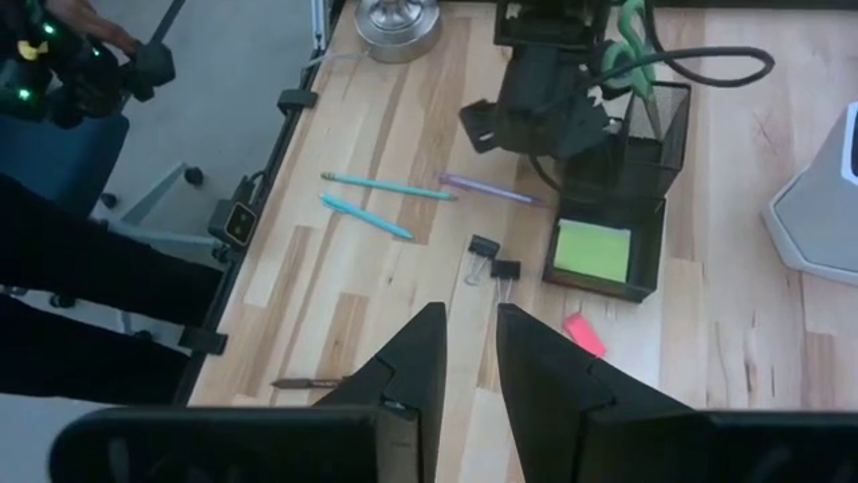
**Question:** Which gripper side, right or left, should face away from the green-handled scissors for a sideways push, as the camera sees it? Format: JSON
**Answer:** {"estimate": "left"}

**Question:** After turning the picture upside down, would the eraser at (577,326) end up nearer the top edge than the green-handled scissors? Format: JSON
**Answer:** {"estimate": "yes"}

